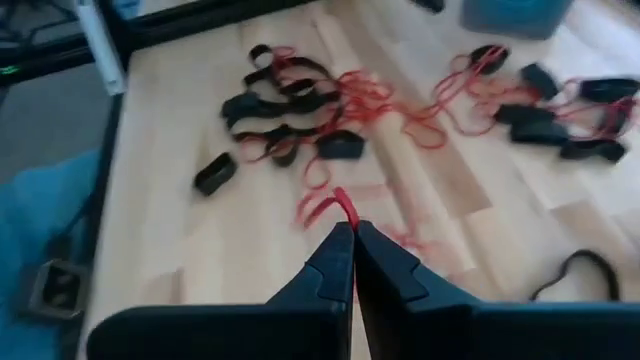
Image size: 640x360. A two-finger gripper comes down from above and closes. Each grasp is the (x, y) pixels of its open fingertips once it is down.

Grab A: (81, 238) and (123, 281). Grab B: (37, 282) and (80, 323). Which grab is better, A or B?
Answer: B

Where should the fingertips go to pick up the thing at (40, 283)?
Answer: [[16, 346], [93, 251]]

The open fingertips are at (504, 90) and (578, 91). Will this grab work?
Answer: No

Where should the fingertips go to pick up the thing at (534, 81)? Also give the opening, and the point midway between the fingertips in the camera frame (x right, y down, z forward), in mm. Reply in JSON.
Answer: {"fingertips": [[507, 69], [568, 106]], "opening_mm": 83, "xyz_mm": [247, -110, 378]}

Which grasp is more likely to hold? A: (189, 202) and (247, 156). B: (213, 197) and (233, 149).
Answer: A

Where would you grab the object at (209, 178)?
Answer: [[194, 196], [240, 158]]

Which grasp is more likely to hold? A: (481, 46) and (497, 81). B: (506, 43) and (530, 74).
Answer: A

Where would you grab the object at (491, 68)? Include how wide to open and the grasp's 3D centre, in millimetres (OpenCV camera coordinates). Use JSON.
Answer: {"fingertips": [[457, 69], [518, 56]], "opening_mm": 79, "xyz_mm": [206, -149, 410]}

